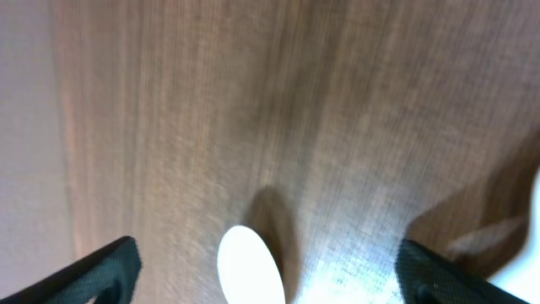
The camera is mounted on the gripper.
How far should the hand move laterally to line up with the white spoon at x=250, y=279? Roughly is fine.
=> Left 9 millimeters
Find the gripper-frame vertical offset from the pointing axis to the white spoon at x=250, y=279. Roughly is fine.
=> Down 43 millimeters
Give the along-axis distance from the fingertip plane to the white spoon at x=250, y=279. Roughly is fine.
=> 25 millimeters
